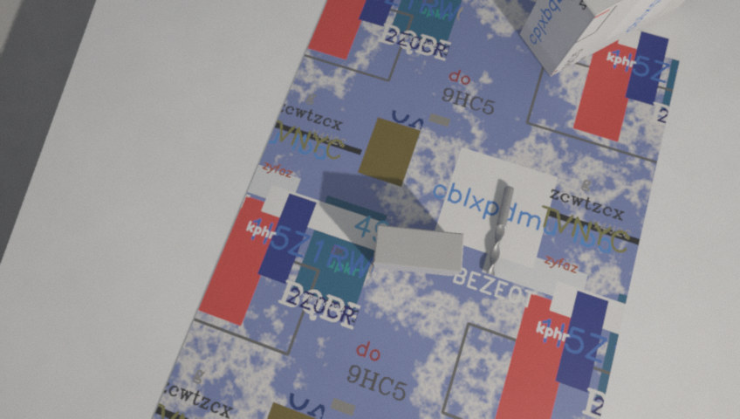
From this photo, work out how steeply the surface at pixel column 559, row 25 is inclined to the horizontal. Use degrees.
90

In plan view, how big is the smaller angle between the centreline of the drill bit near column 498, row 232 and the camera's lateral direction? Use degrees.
74

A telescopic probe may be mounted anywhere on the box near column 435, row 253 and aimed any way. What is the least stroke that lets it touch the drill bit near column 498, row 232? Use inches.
0.9

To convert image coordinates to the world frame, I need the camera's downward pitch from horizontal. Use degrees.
78

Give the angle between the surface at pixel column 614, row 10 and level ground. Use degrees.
89

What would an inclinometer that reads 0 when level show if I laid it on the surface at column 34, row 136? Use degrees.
90

